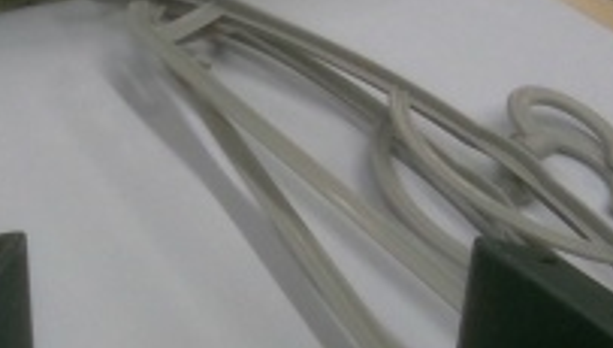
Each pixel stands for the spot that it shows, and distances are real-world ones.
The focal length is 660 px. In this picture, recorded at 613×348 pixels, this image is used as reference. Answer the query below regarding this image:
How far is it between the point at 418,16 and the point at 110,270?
279 millimetres

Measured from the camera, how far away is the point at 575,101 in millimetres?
373

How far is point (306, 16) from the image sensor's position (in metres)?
0.410

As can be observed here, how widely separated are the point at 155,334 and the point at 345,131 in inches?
5.96

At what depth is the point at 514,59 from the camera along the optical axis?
419 mm

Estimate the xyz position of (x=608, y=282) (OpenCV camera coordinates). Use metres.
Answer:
(0.122, 0.046, 0.294)

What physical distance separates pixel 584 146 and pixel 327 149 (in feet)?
0.434

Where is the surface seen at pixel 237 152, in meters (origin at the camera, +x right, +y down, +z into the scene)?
(-0.032, -0.009, 0.293)

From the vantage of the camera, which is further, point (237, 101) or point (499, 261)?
point (237, 101)

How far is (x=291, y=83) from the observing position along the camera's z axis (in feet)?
1.155

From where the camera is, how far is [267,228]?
0.270 metres

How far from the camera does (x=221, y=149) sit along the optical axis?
0.300 metres

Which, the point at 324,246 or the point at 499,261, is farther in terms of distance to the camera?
the point at 324,246

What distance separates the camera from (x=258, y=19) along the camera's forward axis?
355mm

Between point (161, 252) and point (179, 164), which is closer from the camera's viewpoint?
point (161, 252)

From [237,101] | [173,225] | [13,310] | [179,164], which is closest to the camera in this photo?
[13,310]

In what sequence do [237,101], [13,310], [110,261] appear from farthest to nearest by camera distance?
[237,101], [110,261], [13,310]

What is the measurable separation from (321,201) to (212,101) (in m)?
0.070

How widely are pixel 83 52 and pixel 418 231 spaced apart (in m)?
0.190

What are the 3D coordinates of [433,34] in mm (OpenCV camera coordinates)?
(73, -82, 422)

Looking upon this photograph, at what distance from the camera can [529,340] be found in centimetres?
9.1

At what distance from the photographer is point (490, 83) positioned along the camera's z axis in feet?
1.288

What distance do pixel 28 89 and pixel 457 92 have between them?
0.738 ft
